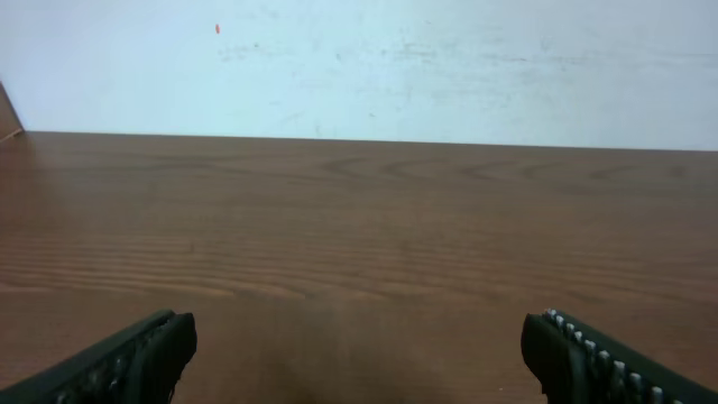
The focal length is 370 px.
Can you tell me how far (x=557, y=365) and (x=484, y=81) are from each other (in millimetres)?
553

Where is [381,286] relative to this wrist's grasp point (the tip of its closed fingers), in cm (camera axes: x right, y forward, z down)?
(1.9, 23.9, 4.3)

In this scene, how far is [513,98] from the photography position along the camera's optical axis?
57.8 cm

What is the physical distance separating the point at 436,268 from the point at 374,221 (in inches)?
3.79

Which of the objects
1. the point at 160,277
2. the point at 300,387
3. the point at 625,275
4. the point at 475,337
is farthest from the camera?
the point at 625,275

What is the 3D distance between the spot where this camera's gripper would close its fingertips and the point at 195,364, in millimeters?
221

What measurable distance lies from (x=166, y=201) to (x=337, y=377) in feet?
1.014

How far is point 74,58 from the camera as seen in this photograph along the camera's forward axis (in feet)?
1.764

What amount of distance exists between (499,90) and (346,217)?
13.31 inches

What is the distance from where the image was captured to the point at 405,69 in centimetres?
55.2

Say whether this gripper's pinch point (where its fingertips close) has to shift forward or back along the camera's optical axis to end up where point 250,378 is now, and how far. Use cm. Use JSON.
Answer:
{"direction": "forward", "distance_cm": 15.9}

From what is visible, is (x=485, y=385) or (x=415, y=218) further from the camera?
(x=415, y=218)

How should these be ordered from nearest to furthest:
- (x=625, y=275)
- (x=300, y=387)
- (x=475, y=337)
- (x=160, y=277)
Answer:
1. (x=300, y=387)
2. (x=475, y=337)
3. (x=160, y=277)
4. (x=625, y=275)

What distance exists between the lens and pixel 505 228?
1.376 ft

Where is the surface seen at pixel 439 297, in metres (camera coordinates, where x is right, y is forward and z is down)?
(0.069, 0.325, 0.085)

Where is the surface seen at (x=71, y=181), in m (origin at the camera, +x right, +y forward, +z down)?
(-0.379, 0.470, -0.028)

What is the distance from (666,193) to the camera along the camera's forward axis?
1.654ft

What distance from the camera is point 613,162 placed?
58.3 cm

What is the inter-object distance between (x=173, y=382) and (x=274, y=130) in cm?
54.8

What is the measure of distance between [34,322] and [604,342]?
38.1cm

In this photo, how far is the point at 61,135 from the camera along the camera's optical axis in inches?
23.27

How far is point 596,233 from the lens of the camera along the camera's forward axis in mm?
416

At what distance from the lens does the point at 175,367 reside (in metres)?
0.084

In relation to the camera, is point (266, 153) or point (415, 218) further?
point (266, 153)

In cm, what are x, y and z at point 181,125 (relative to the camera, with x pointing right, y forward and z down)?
(-29.5, 59.3, -12.7)

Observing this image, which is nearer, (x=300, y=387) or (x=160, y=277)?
(x=300, y=387)

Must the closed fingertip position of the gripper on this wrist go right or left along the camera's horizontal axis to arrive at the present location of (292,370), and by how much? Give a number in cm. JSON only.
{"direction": "left", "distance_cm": 4.9}
